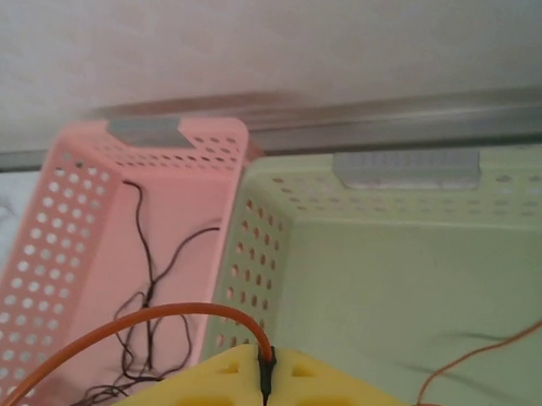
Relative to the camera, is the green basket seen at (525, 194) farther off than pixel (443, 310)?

No

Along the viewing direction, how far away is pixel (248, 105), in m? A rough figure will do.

0.37

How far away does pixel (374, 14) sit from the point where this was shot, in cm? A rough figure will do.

25

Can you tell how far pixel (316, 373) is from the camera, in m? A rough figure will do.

0.08

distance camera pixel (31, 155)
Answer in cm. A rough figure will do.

55

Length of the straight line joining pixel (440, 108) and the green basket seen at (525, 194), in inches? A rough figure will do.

5

